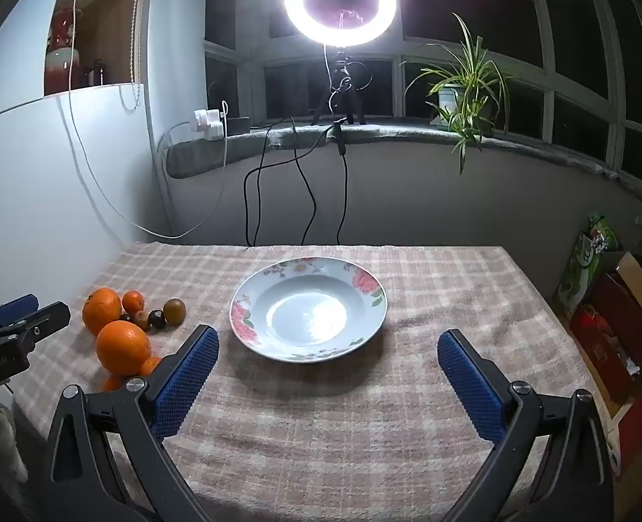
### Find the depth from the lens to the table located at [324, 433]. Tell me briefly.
I'd say 191 mm.

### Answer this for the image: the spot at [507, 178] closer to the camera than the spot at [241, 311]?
no

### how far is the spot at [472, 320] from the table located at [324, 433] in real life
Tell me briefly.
roughly 221 mm

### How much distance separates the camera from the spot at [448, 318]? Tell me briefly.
The spot at [448, 318] sits about 293 mm away.

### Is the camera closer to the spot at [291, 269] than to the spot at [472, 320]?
no

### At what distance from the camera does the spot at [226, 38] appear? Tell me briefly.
Around 858 mm.

